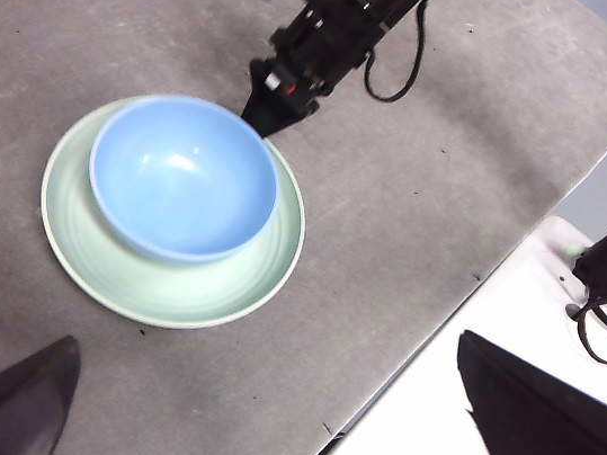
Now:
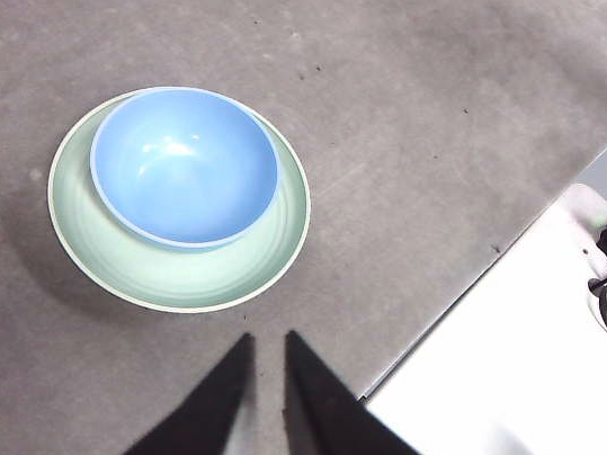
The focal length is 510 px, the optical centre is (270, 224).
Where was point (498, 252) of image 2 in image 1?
[478, 280]
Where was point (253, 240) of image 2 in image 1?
[246, 269]
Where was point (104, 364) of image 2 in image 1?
[103, 387]
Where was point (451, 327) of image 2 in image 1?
[436, 351]
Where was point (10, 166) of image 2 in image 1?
[18, 203]
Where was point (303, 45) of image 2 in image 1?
hidden
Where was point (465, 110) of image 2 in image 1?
[443, 150]
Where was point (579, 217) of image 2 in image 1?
[554, 248]
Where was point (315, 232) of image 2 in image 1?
[305, 262]
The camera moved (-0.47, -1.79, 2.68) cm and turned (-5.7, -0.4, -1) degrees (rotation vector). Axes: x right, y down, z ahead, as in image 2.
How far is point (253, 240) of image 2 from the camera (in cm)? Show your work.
Same point in image 1: (246, 269)
Lens distortion: small
Without the rotation = (246, 269) rotated by (5.7, 0.4, 1) degrees = (249, 218)
Disparity in y = 218 - 240 = -22 px
Pixels from centre = 218 - 224 = -6 px
Depth = (focal length × move down - pixels from centre × move ahead) / disparity = (510 × (-1.79) - (-6) × 2.68) / (-22) = (-912.9 - (-16.08)) / (-22) = -896.82 / (-22) = 40.8 cm
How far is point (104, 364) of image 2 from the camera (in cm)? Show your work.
Same point in image 1: (103, 387)
Lens distortion: small
Without the rotation = (103, 387) rotated by (5.7, 0.4, 1) degrees = (109, 330)
Disparity in y = 330 - 364 = -34 px
Pixels from centre = 330 - 224 = 106 px
Depth = (focal length × move down - pixels from centre × move ahead) / disparity = (510 × (-1.79) - 106 × 2.68) / (-34) = (-912.9 - 284.08) / (-34) = -1196.98 / (-34) = 35.2 cm
